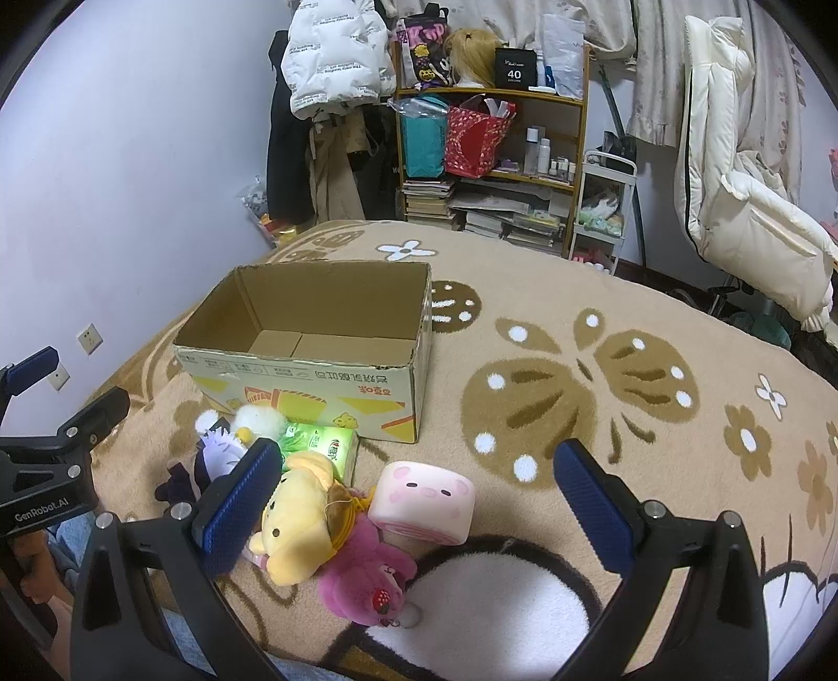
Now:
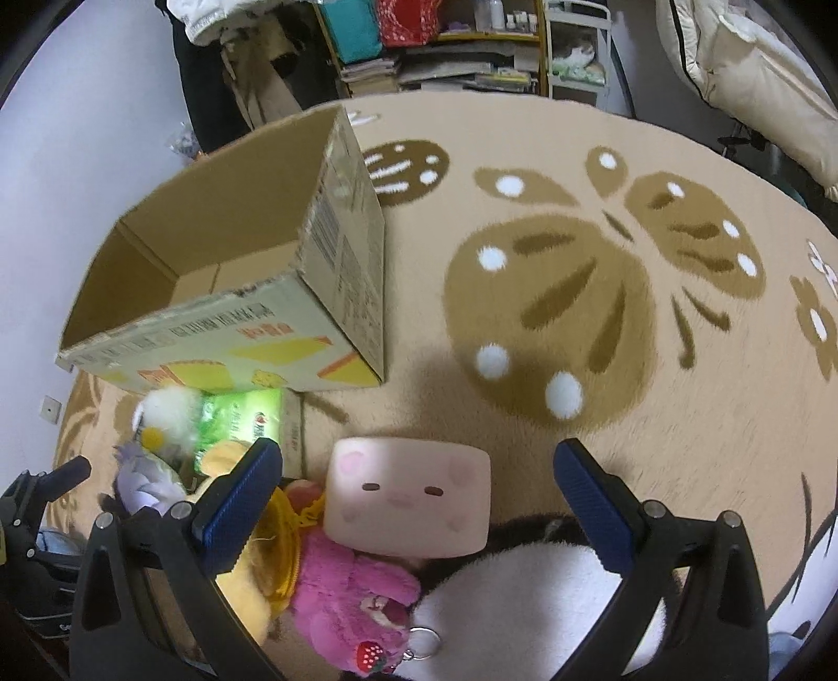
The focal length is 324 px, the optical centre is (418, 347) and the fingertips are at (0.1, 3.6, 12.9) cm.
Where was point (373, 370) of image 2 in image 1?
[415, 432]
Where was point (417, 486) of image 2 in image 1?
[437, 488]
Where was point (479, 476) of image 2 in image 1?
[470, 494]
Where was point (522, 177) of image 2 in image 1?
[527, 328]
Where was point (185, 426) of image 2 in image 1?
[273, 435]
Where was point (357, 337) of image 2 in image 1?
[416, 408]
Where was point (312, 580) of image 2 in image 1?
[352, 546]
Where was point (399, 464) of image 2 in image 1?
[430, 476]
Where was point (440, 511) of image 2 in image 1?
[448, 504]
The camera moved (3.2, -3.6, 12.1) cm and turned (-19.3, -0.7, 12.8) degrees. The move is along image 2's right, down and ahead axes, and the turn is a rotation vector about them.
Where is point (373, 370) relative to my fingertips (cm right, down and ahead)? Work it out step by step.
In image 1: (415, 432)
Lens distortion: small
Corrected for the turn = (415, 432) rotated by (19.3, 0.7, -12.8) degrees = (425, 320)
Shift in x = 425 - 373 = 52 px
Pixels from centre = 425 - 418 = 7 px
Depth = (focal length * move right - pixels from centre * move ahead) / shift = (324 * 3.2 - 7 * 12.1) / 52 = (1036.8 - 84.7) / 52 = 952.1 / 52 = 18.3 cm
Right of the camera = (x - centre x) * depth / focal length = (373 - 418) * 18.3 / 324 = -2.5 cm
Down from the camera = (y - centre y) * depth / focal length = (370 - 347) * 18.3 / 324 = 1.3 cm
Offset = (right, down, depth) - fingertips = (-2.5, 1.3, 18.3) - (0.1, 3.6, 12.9) = (-2.6, -2.3, 5.4) cm
Would closing now pinch that exact spot? no
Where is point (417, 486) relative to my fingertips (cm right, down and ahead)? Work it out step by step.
In image 1: (437, 488)
Lens distortion: small
Corrected for the turn = (437, 488) rotated by (19.3, 0.7, -12.8) degrees = (456, 364)
Shift in y = 364 - 486 = -122 px
Pixels from centre = 364 - 347 = 17 px
Depth = (focal length * move down - pixels from centre * move ahead) / shift = (324 * (-3.6) - 17 * 12.1) / (-122) = (-1166.4 - 205.7) / (-122) = -1372.1 / (-122) = 11.2 cm
Right of the camera ≈ 0.0 cm
Down from the camera ≈ 5.2 cm
Offset = (right, down, depth) - fingertips = (0.0, 5.2, 11.2) - (0.1, 3.6, 12.9) = (-0.1, 1.6, -1.7) cm
Would closing now pinch that exact spot? maybe
